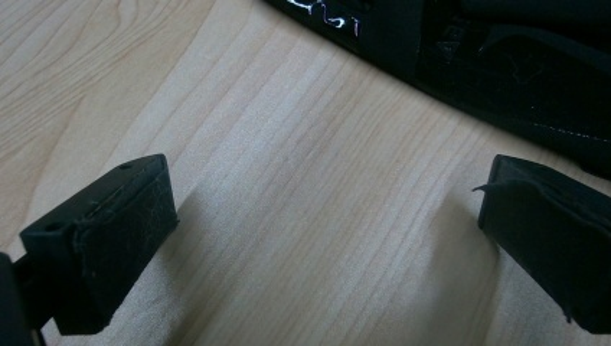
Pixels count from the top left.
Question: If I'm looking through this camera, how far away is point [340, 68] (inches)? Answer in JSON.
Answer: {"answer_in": 4.6}

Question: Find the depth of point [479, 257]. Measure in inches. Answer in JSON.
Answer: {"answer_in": 3.6}

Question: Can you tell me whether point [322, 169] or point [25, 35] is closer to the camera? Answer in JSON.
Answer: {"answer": "point [322, 169]"}

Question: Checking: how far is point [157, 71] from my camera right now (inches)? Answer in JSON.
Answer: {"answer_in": 4.6}

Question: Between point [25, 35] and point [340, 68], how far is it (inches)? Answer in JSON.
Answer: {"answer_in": 4.9}

